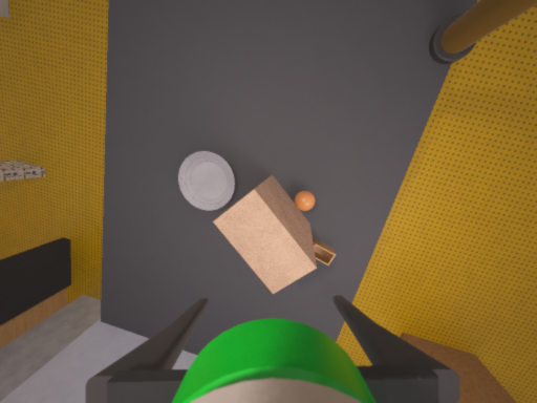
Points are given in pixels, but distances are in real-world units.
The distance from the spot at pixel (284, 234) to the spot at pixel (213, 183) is 35cm.
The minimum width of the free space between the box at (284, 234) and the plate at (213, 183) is 3cm.
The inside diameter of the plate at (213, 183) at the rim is 18cm.
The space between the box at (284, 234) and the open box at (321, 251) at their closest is 5cm.
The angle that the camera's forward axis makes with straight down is 16°.
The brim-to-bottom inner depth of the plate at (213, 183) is 2cm.
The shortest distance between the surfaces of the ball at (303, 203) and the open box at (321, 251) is 10cm.
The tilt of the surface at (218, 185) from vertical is 90°.
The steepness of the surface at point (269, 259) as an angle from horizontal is 0°.
